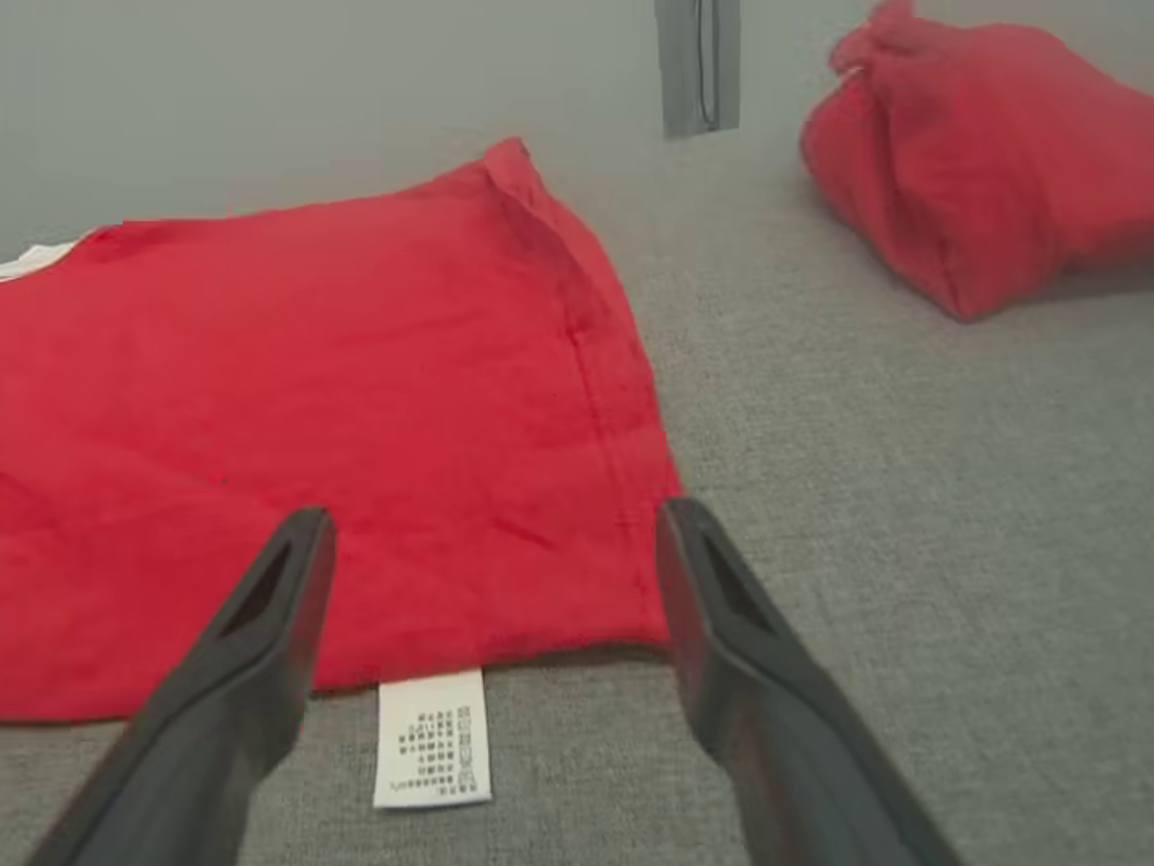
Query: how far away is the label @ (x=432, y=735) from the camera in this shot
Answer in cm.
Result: About 17.9 centimeters from the camera.
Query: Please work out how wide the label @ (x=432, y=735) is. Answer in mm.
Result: My estimate is 25 millimeters.
